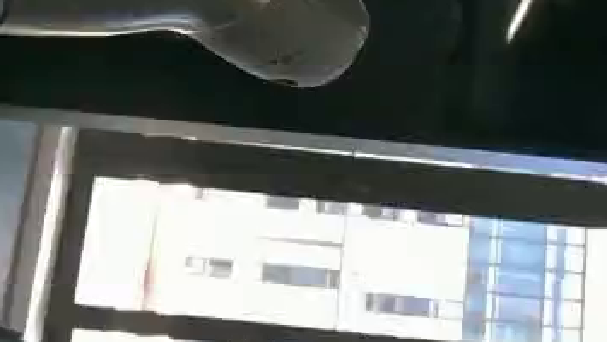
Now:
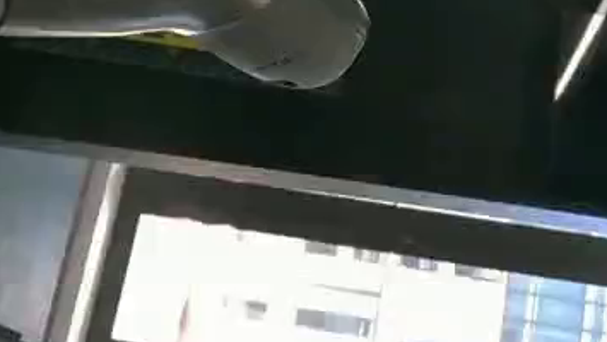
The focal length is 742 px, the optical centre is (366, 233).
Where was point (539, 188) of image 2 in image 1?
[490, 134]
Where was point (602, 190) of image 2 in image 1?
[550, 133]
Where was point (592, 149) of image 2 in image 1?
[539, 93]
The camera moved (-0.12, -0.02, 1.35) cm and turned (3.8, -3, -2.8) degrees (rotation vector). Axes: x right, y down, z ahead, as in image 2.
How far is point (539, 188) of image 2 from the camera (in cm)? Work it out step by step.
In image 1: (490, 134)
Lens distortion: small
Corrected for the turn = (490, 134) rotated by (-3.8, 3, 2.8) degrees = (533, 190)
Shift in x = 533 - 539 = -6 px, too small to triangulate
Estimated depth: about 44.6 cm
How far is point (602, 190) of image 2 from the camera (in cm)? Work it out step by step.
In image 1: (550, 133)
Lens distortion: small
Corrected for the turn = (550, 133) rotated by (-3.8, 3, 2.8) degrees = (594, 192)
Shift in x = 594 - 602 = -8 px, too small to triangulate
Estimated depth: about 44.8 cm
